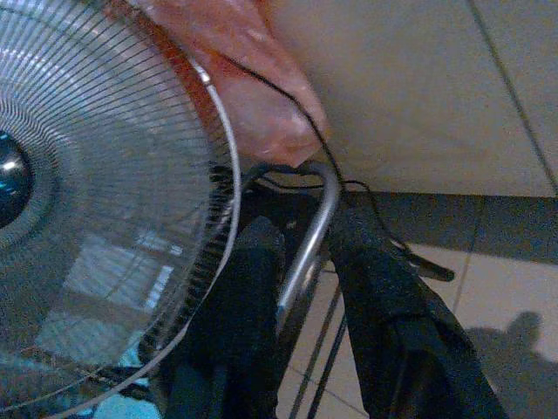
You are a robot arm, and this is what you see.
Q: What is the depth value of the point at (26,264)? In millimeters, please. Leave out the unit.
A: 343
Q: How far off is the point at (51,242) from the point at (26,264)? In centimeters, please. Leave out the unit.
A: 3.0
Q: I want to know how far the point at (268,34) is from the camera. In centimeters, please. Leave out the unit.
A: 40.7
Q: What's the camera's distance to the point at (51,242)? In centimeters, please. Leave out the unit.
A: 35.4
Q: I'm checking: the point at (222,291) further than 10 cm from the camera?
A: no
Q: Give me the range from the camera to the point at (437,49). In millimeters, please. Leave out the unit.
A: 390
